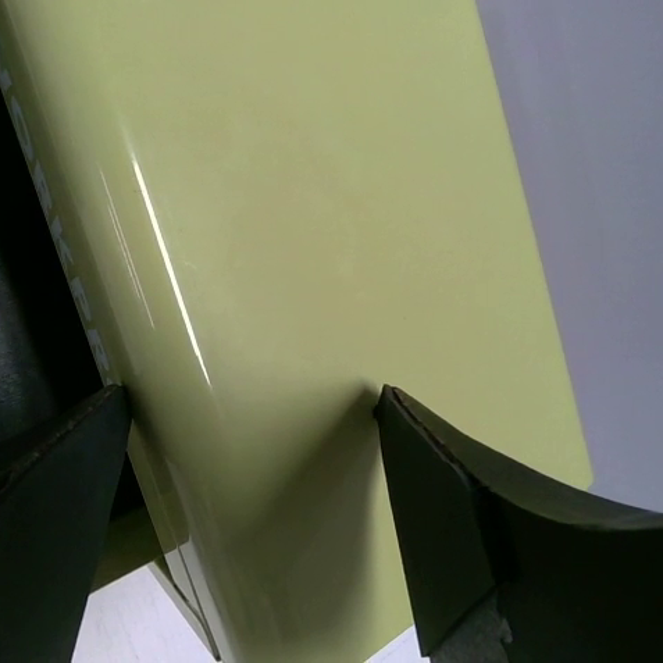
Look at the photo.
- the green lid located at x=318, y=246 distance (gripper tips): 4.4 centimetres
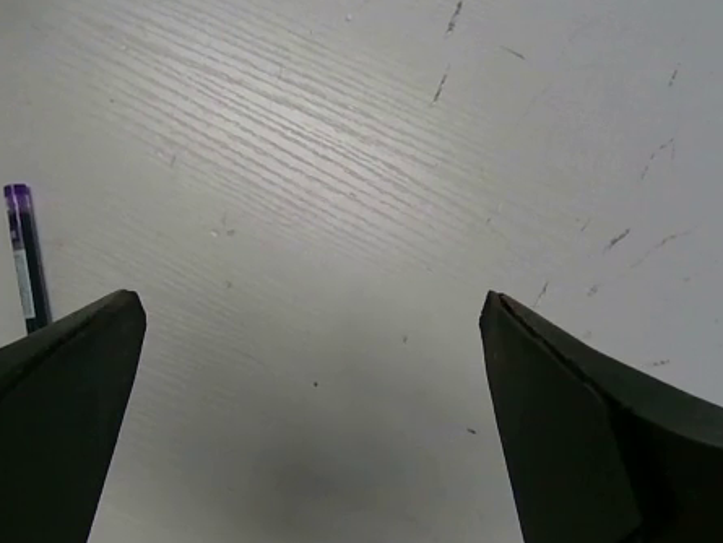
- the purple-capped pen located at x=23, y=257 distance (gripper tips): 18.3 centimetres
